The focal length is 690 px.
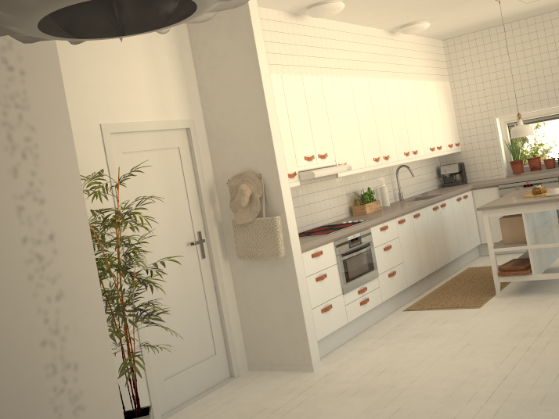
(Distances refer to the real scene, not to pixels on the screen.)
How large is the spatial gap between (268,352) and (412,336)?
3.96 ft

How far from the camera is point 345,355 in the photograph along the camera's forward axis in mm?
5514

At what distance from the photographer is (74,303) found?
2098mm

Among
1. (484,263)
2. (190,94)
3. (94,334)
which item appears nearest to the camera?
(94,334)

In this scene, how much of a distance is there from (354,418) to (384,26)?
15.8 feet

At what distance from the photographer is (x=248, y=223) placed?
208 inches

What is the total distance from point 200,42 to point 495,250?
10.9ft

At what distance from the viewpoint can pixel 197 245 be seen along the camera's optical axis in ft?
17.3

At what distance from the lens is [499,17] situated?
833 centimetres

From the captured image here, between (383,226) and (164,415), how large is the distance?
284 centimetres

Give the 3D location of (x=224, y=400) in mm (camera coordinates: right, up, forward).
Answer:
(-387, -1340, 4915)

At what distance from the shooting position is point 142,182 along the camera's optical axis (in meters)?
4.88

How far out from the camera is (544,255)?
22.1 ft

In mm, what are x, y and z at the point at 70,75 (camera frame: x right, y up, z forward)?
(-1335, 859, 4411)

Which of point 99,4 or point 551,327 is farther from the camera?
point 551,327

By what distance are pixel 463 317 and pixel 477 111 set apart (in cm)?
406

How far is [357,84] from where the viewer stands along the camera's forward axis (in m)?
7.04

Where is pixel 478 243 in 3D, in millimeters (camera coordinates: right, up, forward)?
(2525, -430, 8831)

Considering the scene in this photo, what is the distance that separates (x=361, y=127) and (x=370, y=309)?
1.88 meters

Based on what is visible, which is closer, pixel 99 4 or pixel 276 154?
pixel 99 4

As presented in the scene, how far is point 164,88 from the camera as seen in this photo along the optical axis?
5.12m

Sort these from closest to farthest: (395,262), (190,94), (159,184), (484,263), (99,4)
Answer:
(99,4) < (159,184) < (190,94) < (395,262) < (484,263)

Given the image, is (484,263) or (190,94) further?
(484,263)
